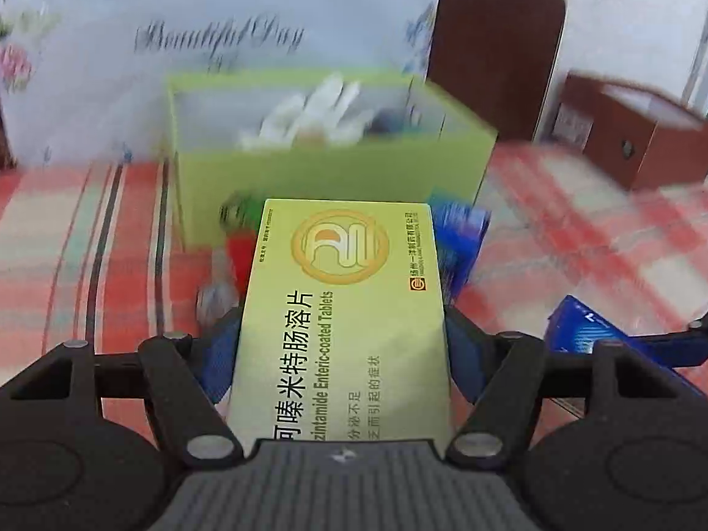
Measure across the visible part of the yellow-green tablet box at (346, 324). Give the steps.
Actual size ≈ 6.1 cm
Endpoints: (241, 326), (442, 324)
Size in pixels = √((442 − 241)² + (326 − 324)²) = 201 px
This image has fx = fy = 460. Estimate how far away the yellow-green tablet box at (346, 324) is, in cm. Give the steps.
Depth = focal length × actual size ÷ size in pixels = 460 × 6.1 ÷ 201 = 14.0 cm
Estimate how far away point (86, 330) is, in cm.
26.3
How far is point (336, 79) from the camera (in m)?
0.469
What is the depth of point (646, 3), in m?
0.604
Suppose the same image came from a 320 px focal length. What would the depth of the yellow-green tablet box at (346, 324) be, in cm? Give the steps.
Depth = focal length × actual size ÷ size in pixels = 320 × 6.1 ÷ 201 = 9.7 cm
